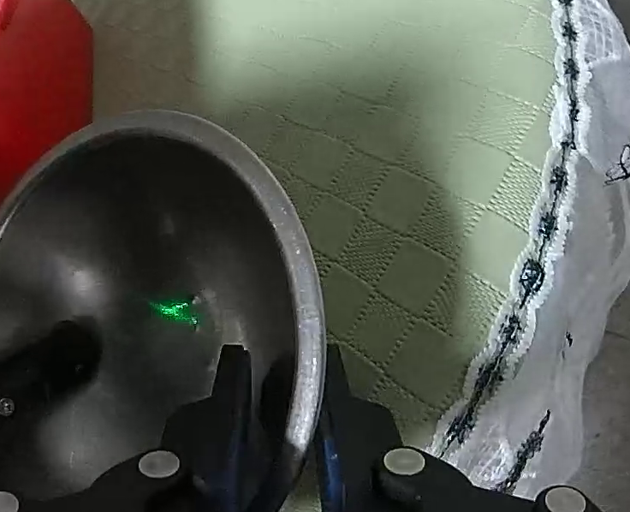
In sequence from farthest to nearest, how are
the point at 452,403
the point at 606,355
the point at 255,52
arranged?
the point at 606,355
the point at 255,52
the point at 452,403

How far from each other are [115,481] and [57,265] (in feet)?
0.302

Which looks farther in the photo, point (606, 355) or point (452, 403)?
point (606, 355)

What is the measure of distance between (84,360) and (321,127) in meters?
0.101

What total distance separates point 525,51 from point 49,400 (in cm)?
16.5

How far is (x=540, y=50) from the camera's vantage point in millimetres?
126

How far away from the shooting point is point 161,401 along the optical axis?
0.464ft

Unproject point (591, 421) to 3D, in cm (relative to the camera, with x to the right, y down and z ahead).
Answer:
(49.7, 29.9, 81.7)

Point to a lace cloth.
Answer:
(585, 263)

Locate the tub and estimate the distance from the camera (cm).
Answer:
(12, 109), 16.7 cm

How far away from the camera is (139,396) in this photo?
143 millimetres

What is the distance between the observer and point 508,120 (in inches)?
4.97

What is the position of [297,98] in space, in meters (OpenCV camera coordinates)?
(-0.005, -0.051, 0.167)

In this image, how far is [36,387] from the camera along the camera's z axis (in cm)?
12.6

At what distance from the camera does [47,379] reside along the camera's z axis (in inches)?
5.15

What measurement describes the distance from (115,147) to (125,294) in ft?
0.143

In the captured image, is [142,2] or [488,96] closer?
[488,96]

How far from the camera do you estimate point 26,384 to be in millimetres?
123

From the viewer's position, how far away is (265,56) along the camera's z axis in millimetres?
182
